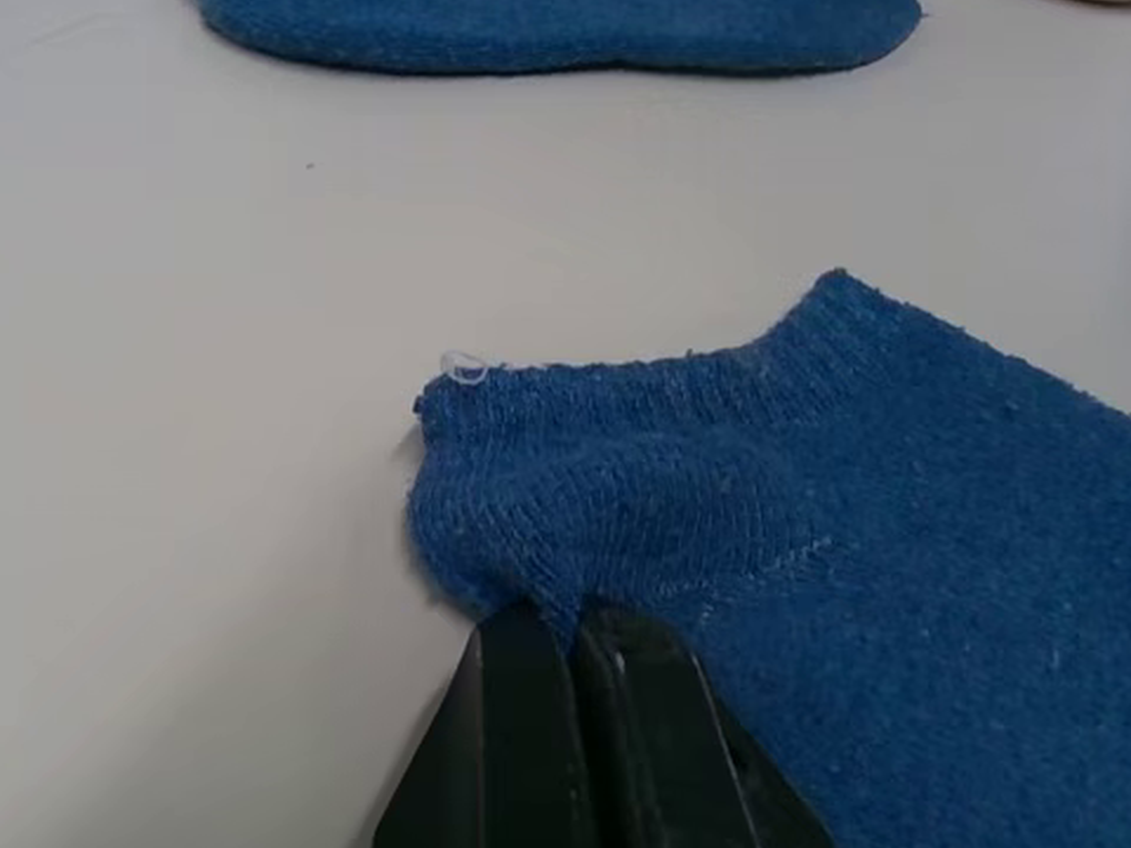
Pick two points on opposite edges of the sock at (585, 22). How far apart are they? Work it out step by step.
Physical span ≈ 16.9 cm
Edges: (208, 22), (915, 22)
Span in pixels = 915 - 208 = 707 px
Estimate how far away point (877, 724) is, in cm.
9.3
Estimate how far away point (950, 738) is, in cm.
9.2
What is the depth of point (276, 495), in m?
0.113
